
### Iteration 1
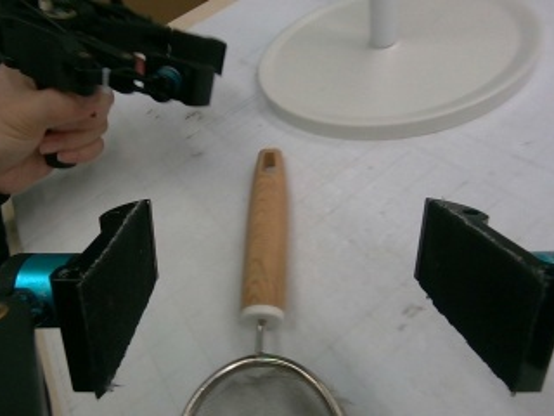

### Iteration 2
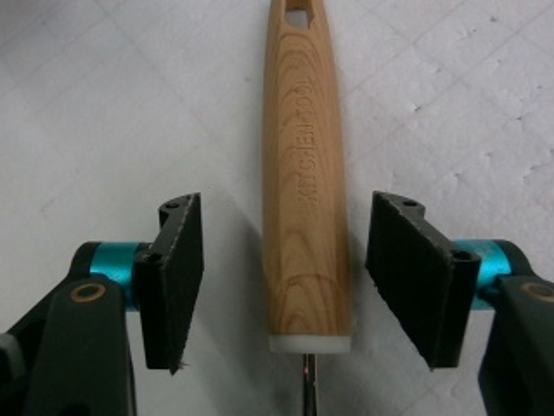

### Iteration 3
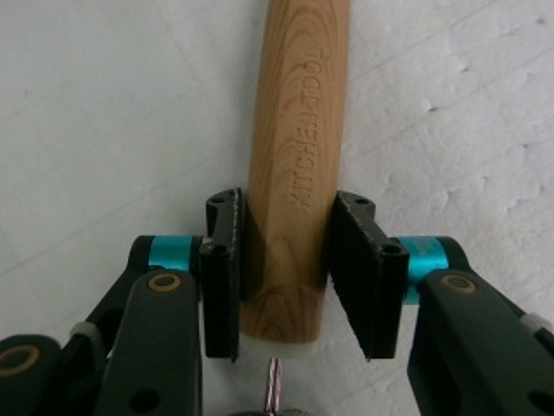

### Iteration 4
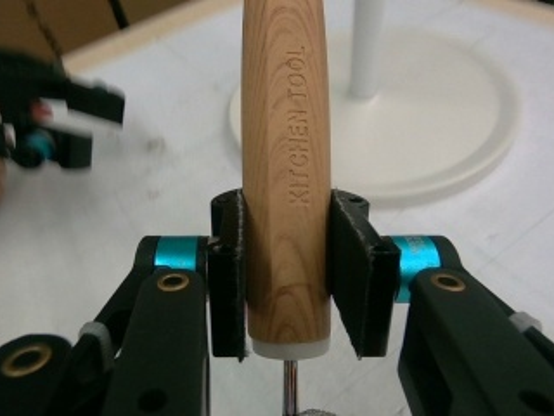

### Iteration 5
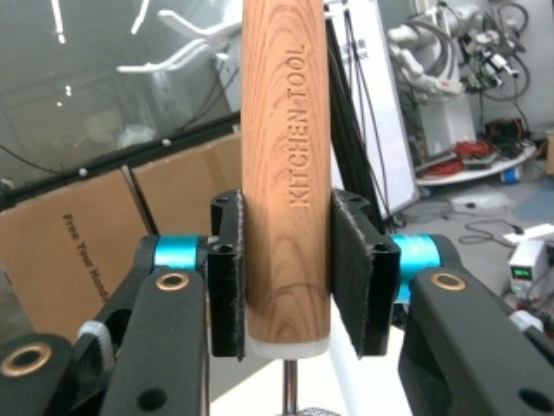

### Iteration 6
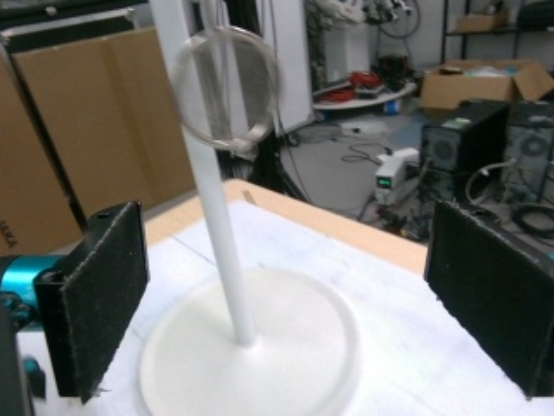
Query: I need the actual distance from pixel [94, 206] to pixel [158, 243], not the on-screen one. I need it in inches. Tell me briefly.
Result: Roughly 60.0 in.
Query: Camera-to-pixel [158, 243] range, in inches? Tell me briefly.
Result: Depth: 21.4 in.
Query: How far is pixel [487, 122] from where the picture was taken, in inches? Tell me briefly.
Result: Around 61.7 in.
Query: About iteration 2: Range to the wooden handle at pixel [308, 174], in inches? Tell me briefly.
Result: The camera is 4.1 in from the wooden handle at pixel [308, 174].
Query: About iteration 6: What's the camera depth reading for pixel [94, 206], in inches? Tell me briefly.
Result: 73.3 in.
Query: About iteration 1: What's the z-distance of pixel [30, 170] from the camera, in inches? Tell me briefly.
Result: I'd estimate 10.3 in.
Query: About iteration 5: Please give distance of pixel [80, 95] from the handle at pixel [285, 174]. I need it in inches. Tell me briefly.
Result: Best guess: 92.6 in.
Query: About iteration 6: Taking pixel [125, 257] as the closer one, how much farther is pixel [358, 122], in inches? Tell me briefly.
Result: Roughly 107.8 in.
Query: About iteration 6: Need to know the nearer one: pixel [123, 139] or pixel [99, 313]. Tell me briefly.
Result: Looks like pixel [99, 313].
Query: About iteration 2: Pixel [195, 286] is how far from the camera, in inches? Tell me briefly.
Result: That's 3.5 in.
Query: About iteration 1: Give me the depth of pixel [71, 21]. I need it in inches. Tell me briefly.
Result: 8.4 in or so.
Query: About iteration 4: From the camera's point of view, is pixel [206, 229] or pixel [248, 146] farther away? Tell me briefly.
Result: It would be pixel [206, 229].
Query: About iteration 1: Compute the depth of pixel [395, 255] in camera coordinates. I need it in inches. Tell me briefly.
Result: The depth is 7.8 in.
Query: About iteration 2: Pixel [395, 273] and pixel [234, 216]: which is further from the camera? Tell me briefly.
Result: Pixel [234, 216], by depth.
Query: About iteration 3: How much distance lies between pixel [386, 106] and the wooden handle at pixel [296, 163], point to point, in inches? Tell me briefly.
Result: Roughly 1.7 in.
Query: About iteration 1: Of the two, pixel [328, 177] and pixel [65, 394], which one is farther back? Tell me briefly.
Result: Pixel [328, 177] lies farther out.
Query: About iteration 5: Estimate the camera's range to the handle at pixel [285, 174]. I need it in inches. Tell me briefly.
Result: Estimated at 3.8 in.
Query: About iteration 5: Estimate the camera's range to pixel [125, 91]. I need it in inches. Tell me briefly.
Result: The camera is 85.9 in from pixel [125, 91].
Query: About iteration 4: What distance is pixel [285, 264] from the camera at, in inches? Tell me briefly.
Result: That's 3.6 in.
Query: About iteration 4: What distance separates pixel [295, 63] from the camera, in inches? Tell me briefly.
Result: 3.7 in, roughly.
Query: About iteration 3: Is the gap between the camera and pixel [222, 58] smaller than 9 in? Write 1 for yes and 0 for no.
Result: 1
